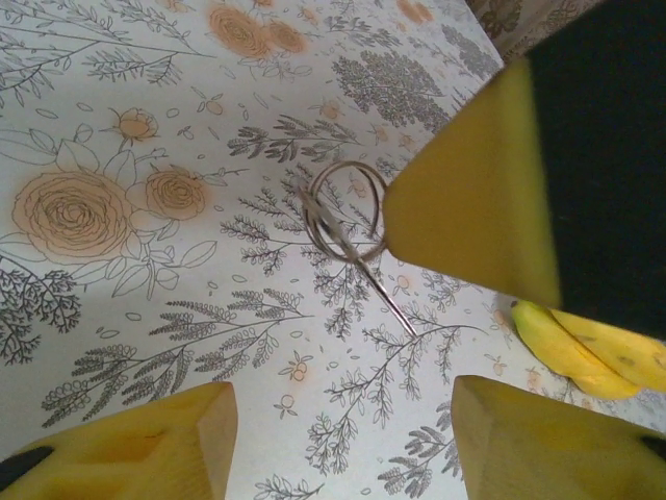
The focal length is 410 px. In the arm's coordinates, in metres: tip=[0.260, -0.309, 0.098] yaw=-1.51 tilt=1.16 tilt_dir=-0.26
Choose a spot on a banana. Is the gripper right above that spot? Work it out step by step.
Banana: at (583, 349)
Where the gripper would land: (344, 399)
Error right in the picture: about 0.238 m
Error up in the picture: about 0.077 m
Picture right, in the arm's axes = (cos(yaw), sin(yaw)) = (cos(-1.51), sin(-1.51)) = (0.061, -0.998)
Picture up, in the arm's axes = (-sin(yaw), cos(yaw)) = (0.998, 0.061)
Move = error right * picture right + error up * picture up = 0.238 * (0.061, -0.998) + 0.077 * (0.998, 0.061) = (0.091, -0.233) m
Target = tip + move = (0.260, -0.309) + (0.091, -0.233) = (0.351, -0.542) m
Length of the move = sqrt(0.091^2 + (-0.233)^2) = 0.250 m
Lined up (within 0.02 m)? 0.250 >= 0.02, so no
